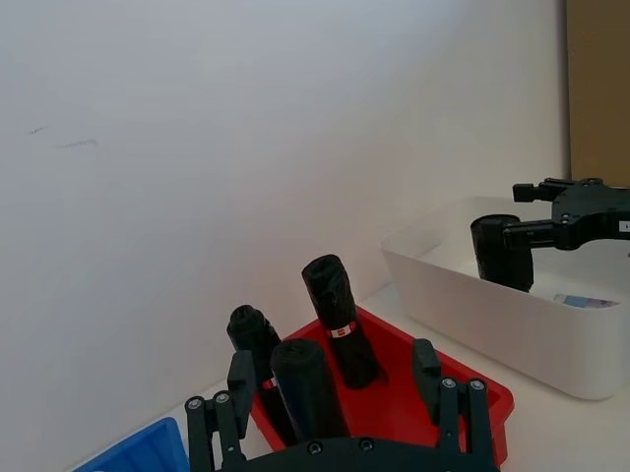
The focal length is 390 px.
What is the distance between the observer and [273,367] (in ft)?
0.918

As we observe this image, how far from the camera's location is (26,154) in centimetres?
38.9

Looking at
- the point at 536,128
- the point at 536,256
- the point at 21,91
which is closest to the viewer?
the point at 21,91

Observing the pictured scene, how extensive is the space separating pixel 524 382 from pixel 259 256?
0.345 metres

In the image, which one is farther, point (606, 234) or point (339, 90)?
point (339, 90)

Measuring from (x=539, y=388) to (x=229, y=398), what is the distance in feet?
1.181

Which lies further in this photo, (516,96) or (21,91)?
(516,96)

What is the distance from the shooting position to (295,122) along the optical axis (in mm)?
526

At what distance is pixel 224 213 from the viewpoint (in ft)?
1.639

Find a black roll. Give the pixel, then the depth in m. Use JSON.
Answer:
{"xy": [303, 386], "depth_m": 0.272}

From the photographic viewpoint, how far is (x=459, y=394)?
0.496ft

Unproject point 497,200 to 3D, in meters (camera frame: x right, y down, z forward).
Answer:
(0.261, -0.044, 0.558)

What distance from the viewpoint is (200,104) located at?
1.518 feet

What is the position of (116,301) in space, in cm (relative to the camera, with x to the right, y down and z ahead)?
(-23.5, 8.3, 45.3)

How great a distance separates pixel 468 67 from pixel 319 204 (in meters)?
0.366

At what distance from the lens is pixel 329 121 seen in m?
0.550

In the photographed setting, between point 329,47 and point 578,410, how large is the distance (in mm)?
507

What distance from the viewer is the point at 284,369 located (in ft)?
0.893
